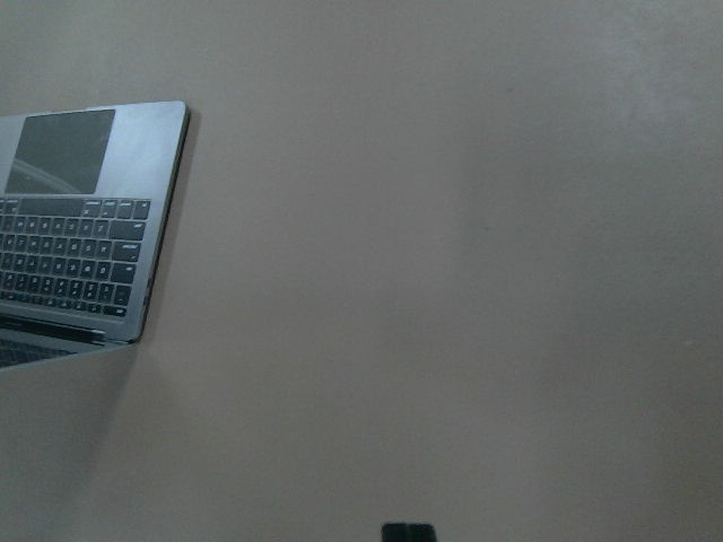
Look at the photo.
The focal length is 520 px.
Is the spot at pixel (x=591, y=110) out past 20 centimeters from the camera?
yep

Is the spot at pixel (x=141, y=227) out past 20 centimeters from the camera?
yep

Is the spot at pixel (x=167, y=280) out past 61 centimeters from the camera?
nope

Is the spot at pixel (x=68, y=451) out past 20 centimeters from the camera?
yep

Is the spot at pixel (x=323, y=199) out past 52 centimeters from the camera?
nope

Is the spot at pixel (x=125, y=60) out past 80 centimeters from the camera?
nope

